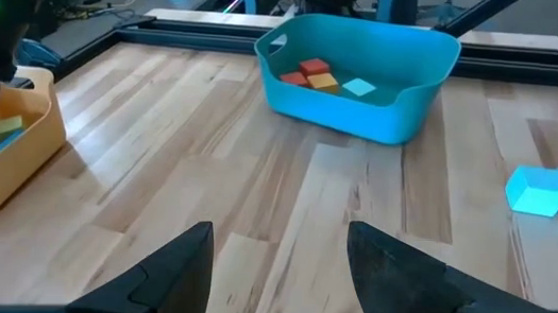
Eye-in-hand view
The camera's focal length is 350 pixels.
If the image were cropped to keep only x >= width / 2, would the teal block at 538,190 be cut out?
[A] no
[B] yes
A
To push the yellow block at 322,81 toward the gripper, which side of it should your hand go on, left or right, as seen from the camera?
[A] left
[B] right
B
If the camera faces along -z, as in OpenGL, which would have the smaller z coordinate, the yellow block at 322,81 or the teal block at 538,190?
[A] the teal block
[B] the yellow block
B
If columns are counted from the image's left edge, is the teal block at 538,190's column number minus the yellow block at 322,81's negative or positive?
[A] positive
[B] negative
A
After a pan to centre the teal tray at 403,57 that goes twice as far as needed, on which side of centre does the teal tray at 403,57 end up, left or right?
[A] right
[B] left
B
